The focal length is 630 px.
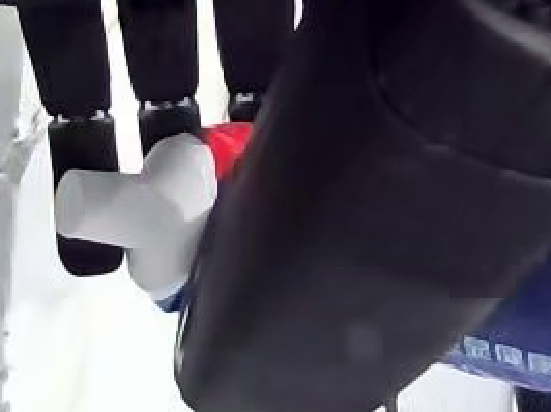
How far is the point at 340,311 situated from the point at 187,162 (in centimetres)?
5.2

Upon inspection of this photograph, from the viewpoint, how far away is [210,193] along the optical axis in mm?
109

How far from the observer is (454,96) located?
0.164 feet

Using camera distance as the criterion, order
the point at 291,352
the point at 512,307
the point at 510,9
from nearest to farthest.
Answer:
1. the point at 510,9
2. the point at 291,352
3. the point at 512,307

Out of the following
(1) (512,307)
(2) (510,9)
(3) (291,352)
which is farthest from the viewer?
(1) (512,307)

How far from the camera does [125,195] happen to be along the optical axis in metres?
0.110

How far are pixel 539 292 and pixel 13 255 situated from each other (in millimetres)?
157

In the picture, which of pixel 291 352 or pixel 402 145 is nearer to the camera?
pixel 402 145

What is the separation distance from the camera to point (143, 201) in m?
0.107

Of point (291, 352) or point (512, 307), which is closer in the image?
point (291, 352)

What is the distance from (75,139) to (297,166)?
0.280ft

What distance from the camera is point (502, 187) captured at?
0.179ft

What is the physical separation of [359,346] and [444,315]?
0.034 ft

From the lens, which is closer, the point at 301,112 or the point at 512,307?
the point at 301,112

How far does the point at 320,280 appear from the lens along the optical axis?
66mm

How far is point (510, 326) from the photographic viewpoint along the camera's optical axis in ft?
0.324

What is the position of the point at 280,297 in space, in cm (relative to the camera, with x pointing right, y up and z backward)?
(0.0, -1.0, -6.9)

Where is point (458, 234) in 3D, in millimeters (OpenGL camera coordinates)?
(16, -3, -59)

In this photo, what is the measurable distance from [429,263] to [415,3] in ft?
0.082

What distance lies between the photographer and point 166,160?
112mm

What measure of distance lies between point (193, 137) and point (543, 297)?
0.213 feet

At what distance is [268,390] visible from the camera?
8.0cm

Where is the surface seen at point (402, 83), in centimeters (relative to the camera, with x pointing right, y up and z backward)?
(1.0, 1.0, -5.1)
